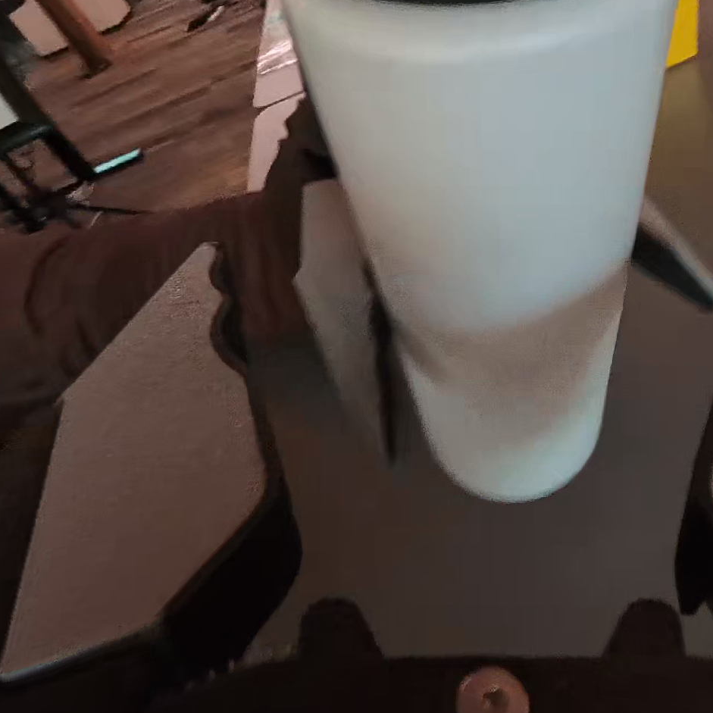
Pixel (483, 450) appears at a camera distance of 18.4 cm.
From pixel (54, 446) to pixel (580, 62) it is 8.9 cm.
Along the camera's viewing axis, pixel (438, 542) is 26.5 cm out.
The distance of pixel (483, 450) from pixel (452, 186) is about 10.1 cm.
